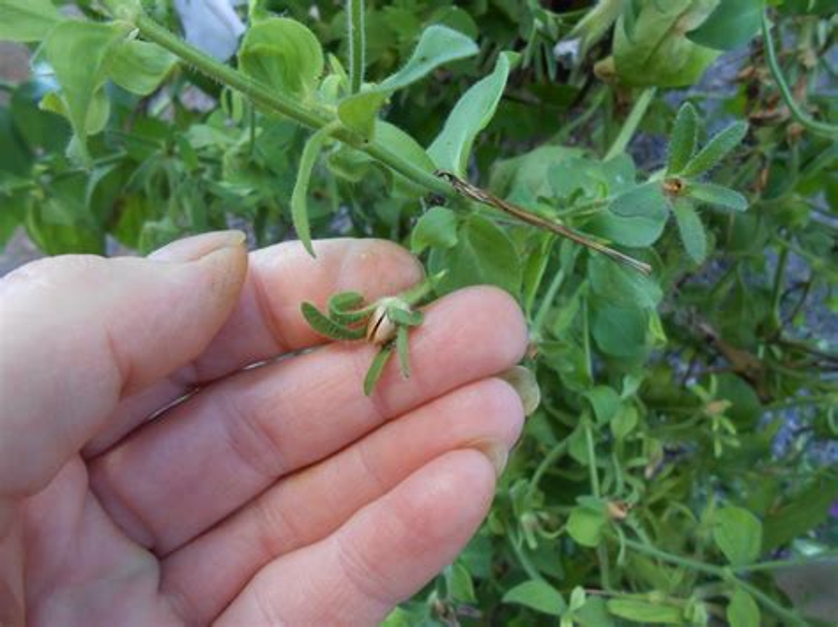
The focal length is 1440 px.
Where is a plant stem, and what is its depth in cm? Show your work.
Location: (281, 103)
Edge pixels: (133, 22), (451, 195)
Span in the image = sqrt((451 - 133)**2 + (195 - 22)**2) = 362 px
Actual span ~ 6.4 cm
Distance from the camera = focal length * actual span / span in the image = 1440 * 6.4 / 362 = 25.5 cm
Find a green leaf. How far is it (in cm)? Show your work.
Location: (412, 71)
Edge pixels: (343, 122), (462, 34)
Span in the image = sqrt((462 - 343)**2 + (122 - 34)**2) = 148 px
Actual span ~ 2.6 cm
Distance from the camera = focal length * actual span / span in the image = 1440 * 2.6 / 148 = 25.3 cm
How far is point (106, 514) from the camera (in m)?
0.35
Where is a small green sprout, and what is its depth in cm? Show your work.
Location: (373, 324)
Edge pixels: (312, 327), (421, 322)
Span in the image = sqrt((421 - 312)**2 + (327 - 322)**2) = 109 px
Actual span ~ 2.4 cm
Distance from the camera = focal length * actual span / span in the image = 1440 * 2.4 / 109 = 31.7 cm
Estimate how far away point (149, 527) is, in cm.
36.0
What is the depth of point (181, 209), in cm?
41.1
